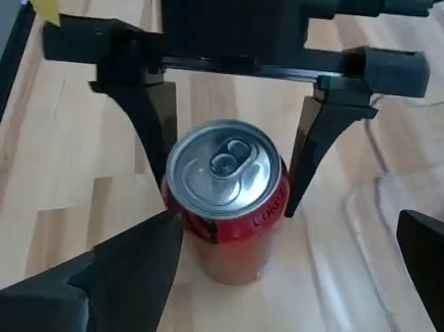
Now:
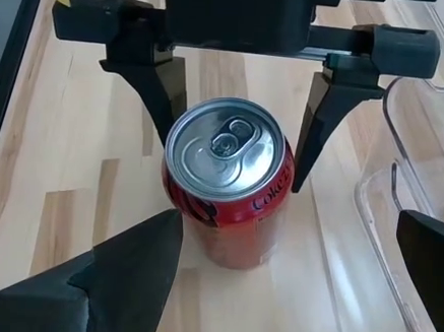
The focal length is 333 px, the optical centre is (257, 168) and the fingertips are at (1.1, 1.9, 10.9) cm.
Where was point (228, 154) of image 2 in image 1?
[227, 174]
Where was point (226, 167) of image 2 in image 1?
[226, 186]
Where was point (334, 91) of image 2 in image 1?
[327, 112]
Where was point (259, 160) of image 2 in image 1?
[257, 179]
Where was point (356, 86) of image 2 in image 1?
[348, 106]
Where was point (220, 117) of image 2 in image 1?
[219, 138]
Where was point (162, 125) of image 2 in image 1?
[151, 147]
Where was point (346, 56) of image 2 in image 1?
[338, 77]
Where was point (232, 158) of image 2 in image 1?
[231, 178]
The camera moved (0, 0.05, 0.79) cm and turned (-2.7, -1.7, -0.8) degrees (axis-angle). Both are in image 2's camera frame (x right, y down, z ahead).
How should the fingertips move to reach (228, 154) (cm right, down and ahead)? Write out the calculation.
Match in image 1: (227, 174)
Lens distortion: small
With the camera's turn undone = (227, 174) rotated by (2.7, 1.7, 0.8) degrees = (237, 158)
Disparity in x = 237 - 228 = 9 px, too small to triangulate
Depth by eye ≈ 14.8 cm
Right of the camera = (x - centre x) * depth / focal length = (228 - 257) * 14.8 / 333 = -1.3 cm
Down from the camera = (y - centre y) * depth / focal length = (154 - 168) * 14.8 / 333 = -0.6 cm
Offset = (right, down, depth) - fingertips = (-1.3, -0.6, 14.8) - (1.1, 1.9, 10.9) = (-2.4, -2.5, 3.9) cm
Between the fingers? no
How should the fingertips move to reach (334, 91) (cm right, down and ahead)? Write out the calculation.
Match in image 1: (327, 112)
Lens distortion: small
With the camera's turn undone = (327, 112) rotated by (2.7, 1.7, 0.8) degrees = (339, 96)
Disparity in x = 339 - 334 = 5 px, too small to triangulate
Depth by eye ≈ 16.5 cm
Right of the camera = (x - centre x) * depth / focal length = (334 - 257) * 16.5 / 333 = 3.8 cm
Down from the camera = (y - centre y) * depth / focal length = (91 - 168) * 16.5 / 333 = -3.8 cm
Offset = (right, down, depth) - fingertips = (3.8, -3.8, 16.5) - (1.1, 1.9, 10.9) = (2.7, -5.7, 5.6) cm
Between the fingers? no
